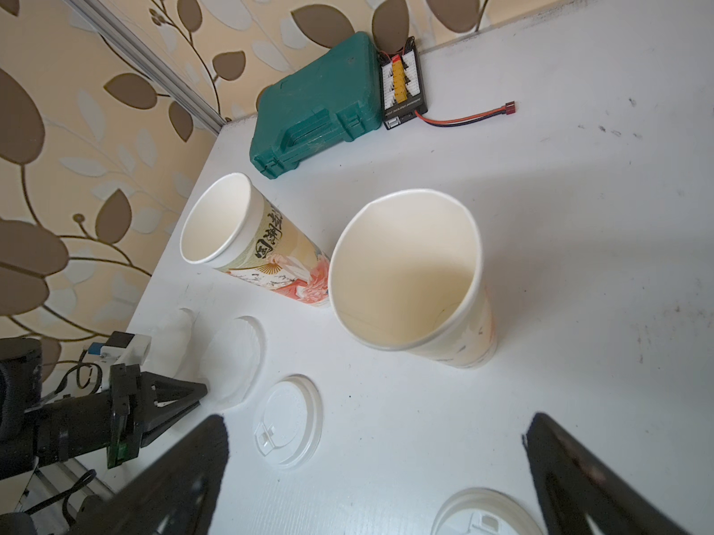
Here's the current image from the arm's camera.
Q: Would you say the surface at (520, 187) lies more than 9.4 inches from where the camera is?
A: yes
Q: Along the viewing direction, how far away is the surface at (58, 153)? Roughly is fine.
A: The photo places the surface at (58, 153) at a depth of 24 inches.
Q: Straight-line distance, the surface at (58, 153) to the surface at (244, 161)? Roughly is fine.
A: The segment joining the surface at (58, 153) and the surface at (244, 161) has a length of 13 inches.
